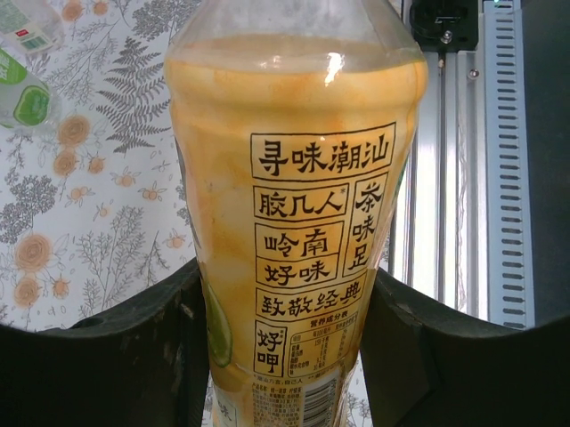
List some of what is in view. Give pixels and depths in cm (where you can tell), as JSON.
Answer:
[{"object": "green-labelled bottle", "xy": [26, 98], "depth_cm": 36.6}, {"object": "yellow-amber bottle", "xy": [295, 178], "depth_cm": 6.6}, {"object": "clear bottle", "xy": [26, 22]}]

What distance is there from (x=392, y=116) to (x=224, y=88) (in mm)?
31

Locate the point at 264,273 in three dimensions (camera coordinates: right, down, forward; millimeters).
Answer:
(-4, 13, 79)

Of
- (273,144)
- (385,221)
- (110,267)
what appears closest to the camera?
(273,144)

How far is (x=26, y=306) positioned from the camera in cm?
36.6

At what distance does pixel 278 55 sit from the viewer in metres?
0.062

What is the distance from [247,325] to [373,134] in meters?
0.056

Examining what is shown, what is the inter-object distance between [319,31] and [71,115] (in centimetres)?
44.7

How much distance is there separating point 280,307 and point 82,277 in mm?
357

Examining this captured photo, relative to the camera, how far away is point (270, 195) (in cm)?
6.8

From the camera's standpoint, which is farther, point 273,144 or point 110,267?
point 110,267

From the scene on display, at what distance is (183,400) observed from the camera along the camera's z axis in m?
0.094

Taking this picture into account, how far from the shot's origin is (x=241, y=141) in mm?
65

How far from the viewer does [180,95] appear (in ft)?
0.228

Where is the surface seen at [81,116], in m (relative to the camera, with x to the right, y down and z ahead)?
(-0.240, -0.117, 0.415)

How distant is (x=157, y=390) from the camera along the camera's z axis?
3.05 inches

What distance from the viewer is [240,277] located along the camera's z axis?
8.2cm

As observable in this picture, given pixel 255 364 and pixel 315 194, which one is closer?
pixel 315 194
